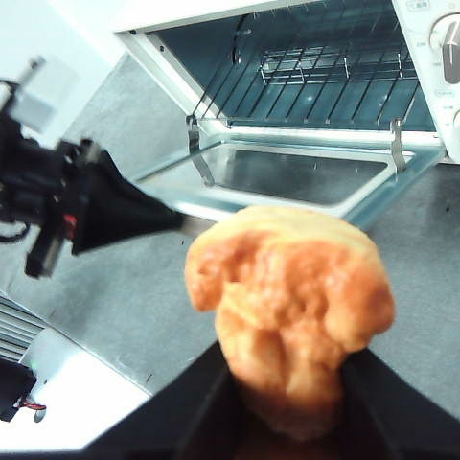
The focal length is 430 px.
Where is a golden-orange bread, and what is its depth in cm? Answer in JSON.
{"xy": [292, 278], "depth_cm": 8.5}
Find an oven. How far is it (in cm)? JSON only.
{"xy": [322, 104], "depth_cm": 50.2}
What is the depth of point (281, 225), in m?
0.10
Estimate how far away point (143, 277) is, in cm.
53.0
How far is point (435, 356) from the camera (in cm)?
32.3
